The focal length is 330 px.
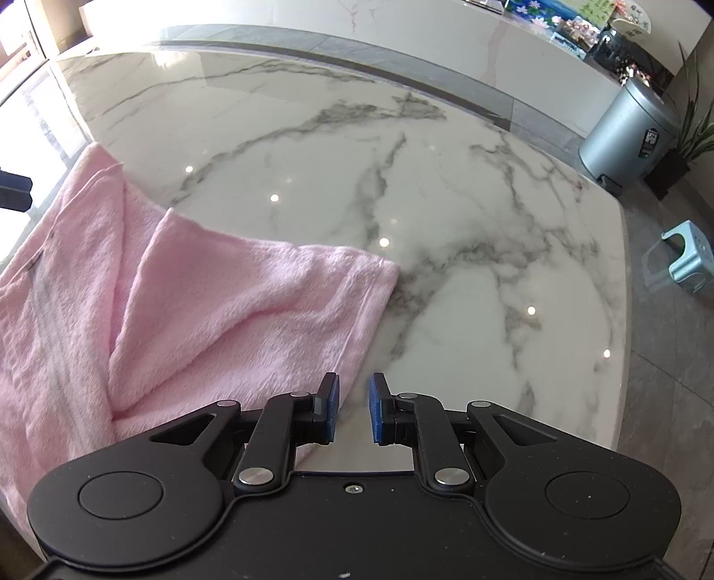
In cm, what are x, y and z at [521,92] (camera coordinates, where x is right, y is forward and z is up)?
(64.9, 100.2, 81.6)

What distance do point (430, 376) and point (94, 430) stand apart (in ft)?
0.700

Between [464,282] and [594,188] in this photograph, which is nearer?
[464,282]

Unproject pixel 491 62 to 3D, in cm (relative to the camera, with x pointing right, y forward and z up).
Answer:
(51.5, 95.4, 90.5)

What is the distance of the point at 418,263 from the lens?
0.238 meters

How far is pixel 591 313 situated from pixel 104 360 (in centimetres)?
37.2

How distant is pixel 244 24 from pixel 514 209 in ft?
5.414

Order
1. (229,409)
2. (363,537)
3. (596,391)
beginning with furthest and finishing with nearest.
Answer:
(596,391) > (229,409) > (363,537)

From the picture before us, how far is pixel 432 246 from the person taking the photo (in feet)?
0.802

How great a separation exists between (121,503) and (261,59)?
455 mm

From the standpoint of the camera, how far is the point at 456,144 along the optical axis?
293mm

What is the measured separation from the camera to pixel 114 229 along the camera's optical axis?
20.5 centimetres

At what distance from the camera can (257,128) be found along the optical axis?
10.93 inches

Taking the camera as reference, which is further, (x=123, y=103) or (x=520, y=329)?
(x=123, y=103)

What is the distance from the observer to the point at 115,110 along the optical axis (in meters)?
0.285

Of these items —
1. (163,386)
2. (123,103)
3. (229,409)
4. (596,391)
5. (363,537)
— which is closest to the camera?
(363,537)

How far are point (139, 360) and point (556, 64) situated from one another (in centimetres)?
140.1

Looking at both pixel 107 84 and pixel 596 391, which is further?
pixel 107 84

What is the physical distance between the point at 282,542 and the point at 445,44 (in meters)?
1.420

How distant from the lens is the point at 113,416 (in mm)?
156

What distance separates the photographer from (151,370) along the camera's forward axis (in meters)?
0.171

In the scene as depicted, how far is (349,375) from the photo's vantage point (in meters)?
0.202

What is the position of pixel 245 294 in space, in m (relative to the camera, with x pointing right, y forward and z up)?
(-0.068, 0.200, 0.004)
